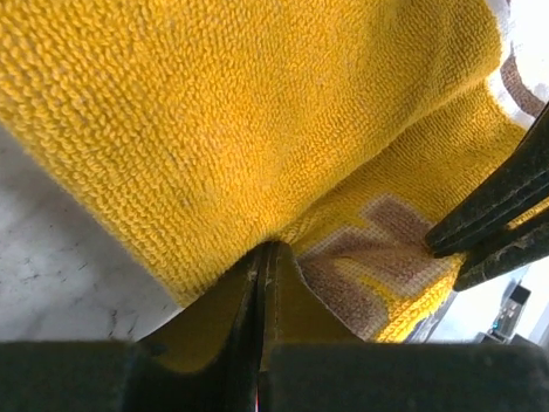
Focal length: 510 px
- Distance of the surface at (x=475, y=272) relative to the surface at (x=132, y=64)?
- 0.089 meters.
- Between the surface at (x=303, y=219) and the surface at (x=25, y=185), what's the distance?
- 0.075 meters.
- I need the depth offset of the surface at (x=303, y=219) relative to the surface at (x=159, y=123), please.
- 0.057 meters.
- Say whether the surface at (x=475, y=272) is located less than 0.2 meters from the camera that shot this. Answer yes or no.
- Yes.
- Report the depth value at the surface at (x=104, y=189).
- 0.084 meters.
